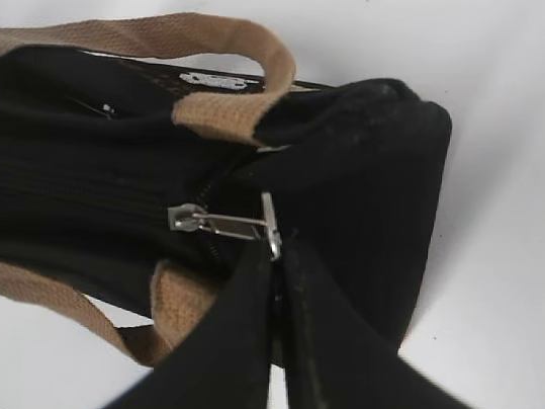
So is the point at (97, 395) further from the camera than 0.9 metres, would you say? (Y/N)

N.

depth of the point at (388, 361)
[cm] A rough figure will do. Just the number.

7

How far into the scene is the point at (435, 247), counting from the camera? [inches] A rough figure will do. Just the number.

12

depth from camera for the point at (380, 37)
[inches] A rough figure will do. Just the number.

12

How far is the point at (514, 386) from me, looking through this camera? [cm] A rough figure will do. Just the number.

28

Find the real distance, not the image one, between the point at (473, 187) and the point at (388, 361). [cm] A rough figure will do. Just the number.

24

